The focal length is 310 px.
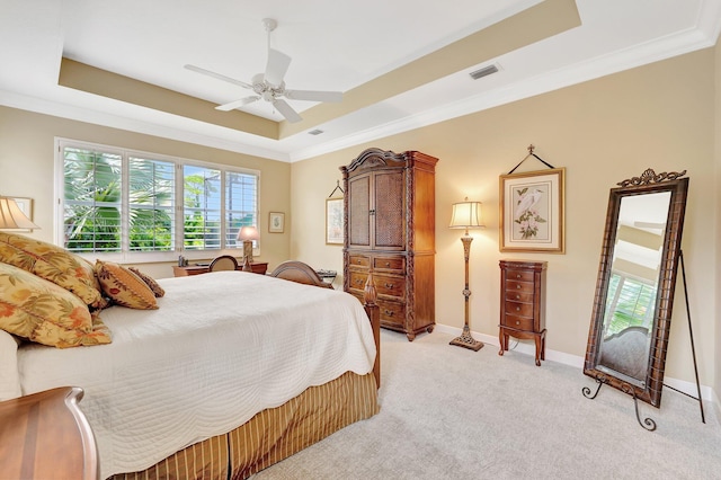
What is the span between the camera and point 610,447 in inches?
72.0

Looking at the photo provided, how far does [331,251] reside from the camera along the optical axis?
17.7ft

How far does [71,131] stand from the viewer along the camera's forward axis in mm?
3918

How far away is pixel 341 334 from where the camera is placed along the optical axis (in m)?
1.98

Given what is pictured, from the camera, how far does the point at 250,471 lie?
157cm

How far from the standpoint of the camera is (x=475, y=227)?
3.38 meters

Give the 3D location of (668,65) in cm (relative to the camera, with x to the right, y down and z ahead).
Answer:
(250, -141, 255)

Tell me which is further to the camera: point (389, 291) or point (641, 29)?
point (389, 291)

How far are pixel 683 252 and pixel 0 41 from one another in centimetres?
580

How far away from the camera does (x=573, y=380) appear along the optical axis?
2668mm

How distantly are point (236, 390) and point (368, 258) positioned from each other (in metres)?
2.72

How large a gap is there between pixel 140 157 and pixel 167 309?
363cm

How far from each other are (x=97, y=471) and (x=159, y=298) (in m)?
1.77

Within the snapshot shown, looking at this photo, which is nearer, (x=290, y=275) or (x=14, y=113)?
(x=290, y=275)

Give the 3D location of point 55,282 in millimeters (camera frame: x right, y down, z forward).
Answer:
(-1365, 189, 1408)

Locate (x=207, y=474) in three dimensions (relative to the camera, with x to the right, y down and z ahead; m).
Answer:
(-0.68, 1.05, 1.40)

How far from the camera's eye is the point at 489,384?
2590mm

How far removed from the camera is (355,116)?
4.18 m

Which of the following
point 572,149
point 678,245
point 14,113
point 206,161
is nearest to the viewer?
point 678,245

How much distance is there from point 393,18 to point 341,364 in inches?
113

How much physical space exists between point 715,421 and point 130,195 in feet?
20.4

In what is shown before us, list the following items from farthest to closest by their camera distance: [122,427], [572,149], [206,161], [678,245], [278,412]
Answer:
[206,161]
[572,149]
[678,245]
[278,412]
[122,427]

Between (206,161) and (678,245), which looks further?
(206,161)
